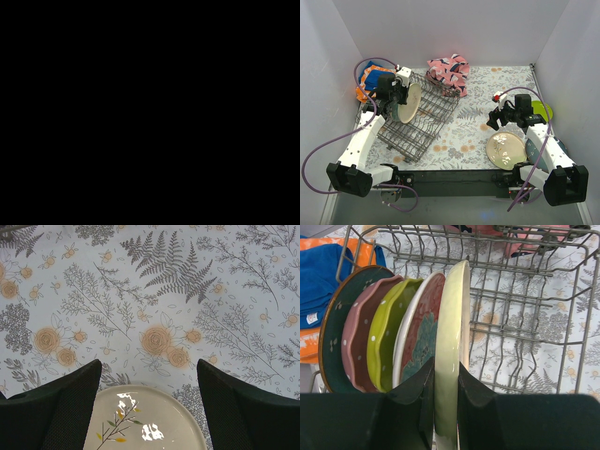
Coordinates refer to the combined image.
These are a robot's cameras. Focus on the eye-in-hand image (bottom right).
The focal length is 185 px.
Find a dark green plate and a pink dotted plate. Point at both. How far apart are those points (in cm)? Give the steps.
Dark green plate: pixel (340, 314), depth ≈ 22.0 cm
Pink dotted plate: pixel (358, 335), depth ≈ 21.5 cm
Difference in the image plane ≈ 3.6 cm
Depth difference = 22.0 - 21.5 = 0.5 cm
Distance = √(difference in the image plane² + depth difference²) = √(3.6² + 0.5²) = 3.6 cm
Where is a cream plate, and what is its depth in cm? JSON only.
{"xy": [452, 342], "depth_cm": 10.4}
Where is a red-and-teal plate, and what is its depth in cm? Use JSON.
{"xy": [422, 328], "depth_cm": 28.9}
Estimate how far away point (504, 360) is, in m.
0.368
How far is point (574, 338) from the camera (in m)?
0.354
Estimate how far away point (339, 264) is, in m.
0.333
